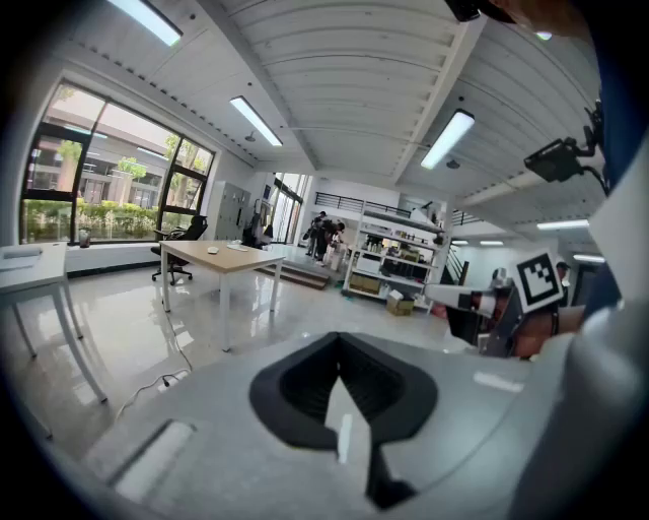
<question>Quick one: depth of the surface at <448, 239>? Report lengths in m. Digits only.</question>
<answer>2.83</answer>
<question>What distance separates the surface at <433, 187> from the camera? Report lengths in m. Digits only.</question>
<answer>2.93</answer>
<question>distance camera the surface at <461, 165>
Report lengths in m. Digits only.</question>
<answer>1.78</answer>
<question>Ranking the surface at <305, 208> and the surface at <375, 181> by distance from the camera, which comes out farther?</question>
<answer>surface at <305, 208></answer>
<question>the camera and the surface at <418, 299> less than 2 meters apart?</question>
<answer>No.</answer>
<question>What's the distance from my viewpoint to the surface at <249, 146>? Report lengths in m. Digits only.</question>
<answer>2.84</answer>
